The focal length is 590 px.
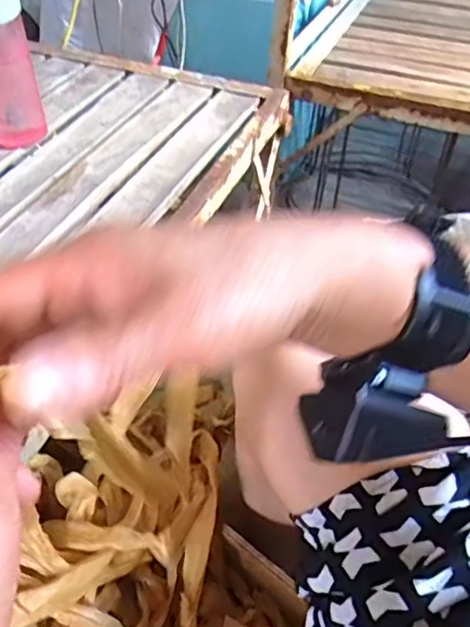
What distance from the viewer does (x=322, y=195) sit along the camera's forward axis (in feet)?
4.613

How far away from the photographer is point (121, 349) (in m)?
0.175

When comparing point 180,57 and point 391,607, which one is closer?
point 391,607

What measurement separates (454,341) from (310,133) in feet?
3.672

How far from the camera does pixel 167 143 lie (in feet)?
2.433

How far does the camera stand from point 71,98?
31.87 inches

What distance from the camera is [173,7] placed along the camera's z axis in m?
1.230

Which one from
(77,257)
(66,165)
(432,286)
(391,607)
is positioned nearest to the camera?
(77,257)

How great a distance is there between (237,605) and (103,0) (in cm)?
123.8

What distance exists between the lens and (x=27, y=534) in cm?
43.6

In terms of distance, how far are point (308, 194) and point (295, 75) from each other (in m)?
0.435

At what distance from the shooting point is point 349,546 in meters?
0.391

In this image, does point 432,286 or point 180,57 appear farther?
point 180,57

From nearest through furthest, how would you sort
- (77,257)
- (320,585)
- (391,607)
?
(77,257), (391,607), (320,585)

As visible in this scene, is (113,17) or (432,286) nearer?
(432,286)

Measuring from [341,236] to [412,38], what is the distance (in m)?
1.103

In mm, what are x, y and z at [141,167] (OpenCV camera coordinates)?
(-114, -178, 714)

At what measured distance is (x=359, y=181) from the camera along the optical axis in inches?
56.18

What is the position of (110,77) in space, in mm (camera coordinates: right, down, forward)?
(-187, -356, 878)

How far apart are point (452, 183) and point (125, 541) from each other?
49.26 inches

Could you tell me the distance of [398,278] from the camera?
0.767 feet

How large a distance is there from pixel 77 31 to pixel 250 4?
1.375 ft

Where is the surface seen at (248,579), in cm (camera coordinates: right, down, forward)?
(1.1, 23.8, 53.8)
